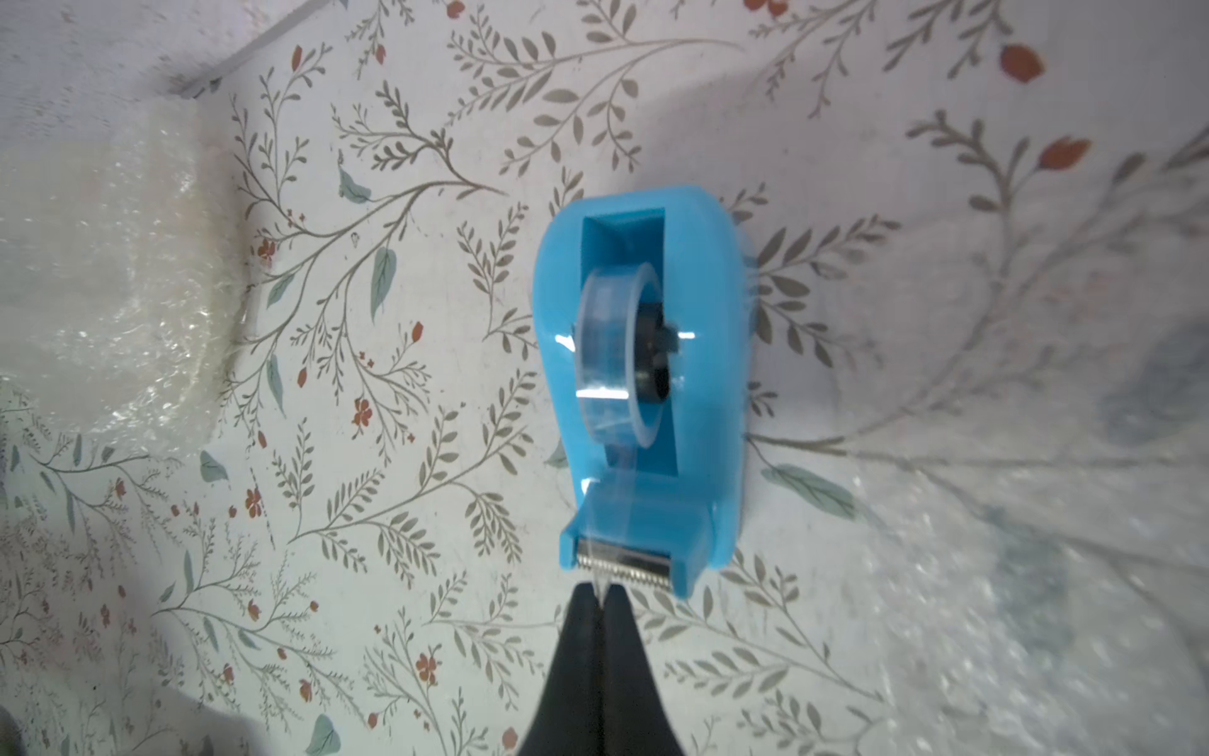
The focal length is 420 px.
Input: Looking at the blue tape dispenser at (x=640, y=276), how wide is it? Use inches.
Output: The width of the blue tape dispenser at (x=640, y=276) is 2.1 inches.
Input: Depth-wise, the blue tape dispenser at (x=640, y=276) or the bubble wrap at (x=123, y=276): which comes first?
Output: Comparing how far the blue tape dispenser at (x=640, y=276) and the bubble wrap at (x=123, y=276) are from the camera, the nearer is the blue tape dispenser.
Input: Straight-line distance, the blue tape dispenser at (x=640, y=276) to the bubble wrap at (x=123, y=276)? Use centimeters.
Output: The actual distance between the blue tape dispenser at (x=640, y=276) and the bubble wrap at (x=123, y=276) is close to 26.2 centimeters.
